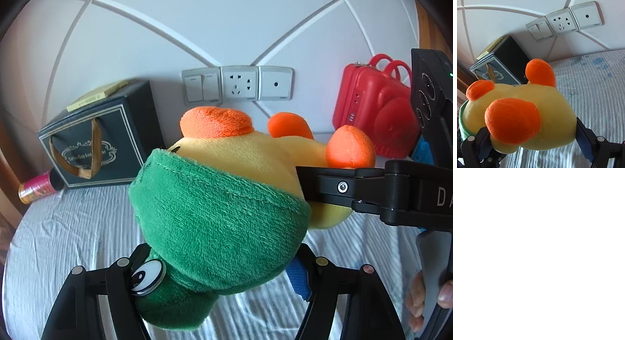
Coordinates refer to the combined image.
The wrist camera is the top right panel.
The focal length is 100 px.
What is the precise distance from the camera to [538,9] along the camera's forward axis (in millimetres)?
275

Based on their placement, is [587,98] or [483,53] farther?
[483,53]

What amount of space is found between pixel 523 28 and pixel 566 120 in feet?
1.183

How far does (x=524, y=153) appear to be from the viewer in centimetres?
22.9

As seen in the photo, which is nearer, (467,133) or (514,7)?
(467,133)

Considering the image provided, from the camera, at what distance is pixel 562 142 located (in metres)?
0.088

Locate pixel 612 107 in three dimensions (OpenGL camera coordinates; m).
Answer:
(0.169, -0.051, -0.196)

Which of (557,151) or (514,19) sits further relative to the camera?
(514,19)

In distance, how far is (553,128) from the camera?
0.088 meters

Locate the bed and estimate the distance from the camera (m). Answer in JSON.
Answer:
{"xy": [620, 102], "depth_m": 0.191}

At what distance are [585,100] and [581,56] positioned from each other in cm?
18.3

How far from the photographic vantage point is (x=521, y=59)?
1.312 ft

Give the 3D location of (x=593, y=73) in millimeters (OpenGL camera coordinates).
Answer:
(158, 33, -284)

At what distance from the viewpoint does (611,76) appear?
245 mm

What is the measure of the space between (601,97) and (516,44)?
13.52 inches

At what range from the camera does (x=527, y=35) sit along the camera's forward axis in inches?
14.43

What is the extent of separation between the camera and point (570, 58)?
38.0cm

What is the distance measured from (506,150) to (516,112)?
44 mm
